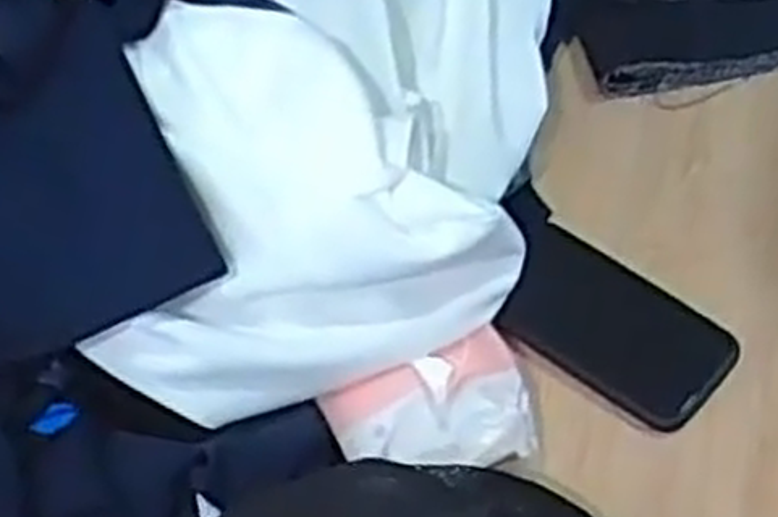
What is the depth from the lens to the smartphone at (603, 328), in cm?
72.8
